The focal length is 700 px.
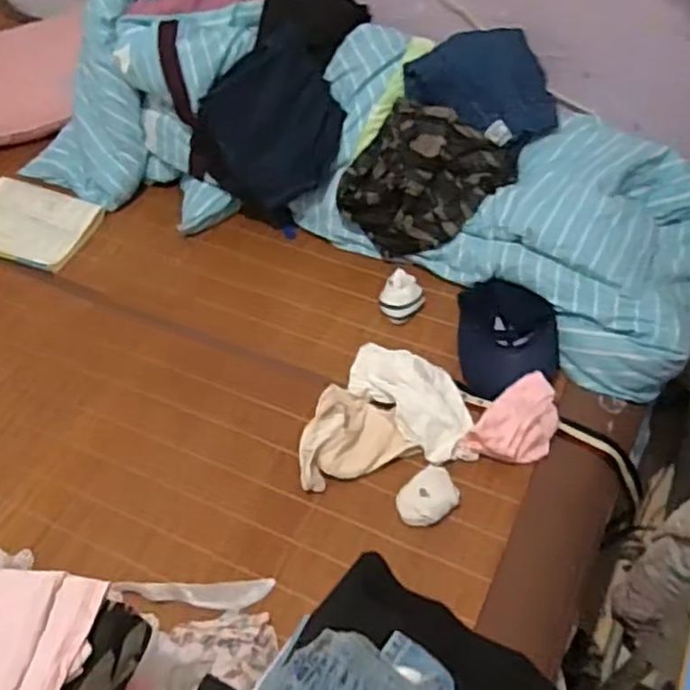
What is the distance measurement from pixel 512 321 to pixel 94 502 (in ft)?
2.492

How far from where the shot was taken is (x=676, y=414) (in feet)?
5.049

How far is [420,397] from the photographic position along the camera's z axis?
1.122 m

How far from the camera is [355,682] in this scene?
0.550m

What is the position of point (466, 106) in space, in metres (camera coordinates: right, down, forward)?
(0.225, -0.442, 1.313)

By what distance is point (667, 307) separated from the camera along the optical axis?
3.775ft

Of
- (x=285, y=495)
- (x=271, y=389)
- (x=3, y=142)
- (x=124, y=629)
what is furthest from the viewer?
(x=3, y=142)

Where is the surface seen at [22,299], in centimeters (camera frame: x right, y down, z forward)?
(-62.3, -8.8, 137.7)

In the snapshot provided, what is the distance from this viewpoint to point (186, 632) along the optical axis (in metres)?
0.940

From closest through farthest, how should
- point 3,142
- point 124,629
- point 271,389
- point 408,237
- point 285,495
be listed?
point 124,629 < point 285,495 < point 271,389 < point 408,237 < point 3,142

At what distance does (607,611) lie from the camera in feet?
4.309

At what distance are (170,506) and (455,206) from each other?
0.737 meters

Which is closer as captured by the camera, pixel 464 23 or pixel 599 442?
pixel 599 442

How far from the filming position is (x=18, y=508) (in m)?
1.084

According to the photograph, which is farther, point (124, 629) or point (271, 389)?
point (271, 389)

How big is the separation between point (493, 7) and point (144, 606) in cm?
126.7

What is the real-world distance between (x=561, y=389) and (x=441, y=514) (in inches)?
12.92

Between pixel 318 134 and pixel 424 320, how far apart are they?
0.421m

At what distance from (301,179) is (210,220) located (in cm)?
20.6

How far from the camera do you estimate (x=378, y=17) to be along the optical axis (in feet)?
5.085

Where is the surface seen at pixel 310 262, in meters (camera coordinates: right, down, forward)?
(-0.068, -0.161, 1.382)

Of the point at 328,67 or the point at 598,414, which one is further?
the point at 328,67

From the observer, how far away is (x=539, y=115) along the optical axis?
1321 mm
